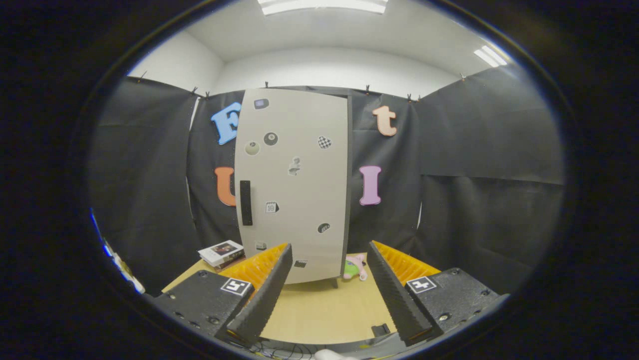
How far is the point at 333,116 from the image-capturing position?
53.7cm

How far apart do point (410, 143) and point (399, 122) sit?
213mm

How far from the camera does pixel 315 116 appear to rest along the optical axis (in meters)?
0.517

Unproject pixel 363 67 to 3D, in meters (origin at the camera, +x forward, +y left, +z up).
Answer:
(1.144, -0.388, 1.287)

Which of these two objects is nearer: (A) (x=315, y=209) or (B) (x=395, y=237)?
(A) (x=315, y=209)

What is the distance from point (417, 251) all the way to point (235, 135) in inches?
70.06

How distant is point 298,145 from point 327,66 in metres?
1.282

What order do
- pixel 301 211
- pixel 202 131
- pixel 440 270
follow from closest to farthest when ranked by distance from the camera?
pixel 301 211, pixel 440 270, pixel 202 131

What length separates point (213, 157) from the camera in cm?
99.3

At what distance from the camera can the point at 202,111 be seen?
3.151ft

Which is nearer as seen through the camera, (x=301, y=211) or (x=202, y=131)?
(x=301, y=211)

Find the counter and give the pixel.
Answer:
(319,310)

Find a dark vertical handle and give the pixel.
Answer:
(246, 202)

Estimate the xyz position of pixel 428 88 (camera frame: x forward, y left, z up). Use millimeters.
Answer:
(1120, -1088, 1114)

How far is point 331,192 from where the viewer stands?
56.1 cm

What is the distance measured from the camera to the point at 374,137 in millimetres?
1137

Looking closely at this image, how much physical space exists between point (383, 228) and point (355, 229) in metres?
0.231

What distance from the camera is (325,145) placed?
1.767 feet

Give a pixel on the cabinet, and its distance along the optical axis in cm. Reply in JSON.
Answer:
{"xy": [295, 185], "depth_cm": 52.0}

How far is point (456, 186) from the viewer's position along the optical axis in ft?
2.453

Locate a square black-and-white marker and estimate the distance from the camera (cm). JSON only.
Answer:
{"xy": [236, 286], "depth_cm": 6.4}
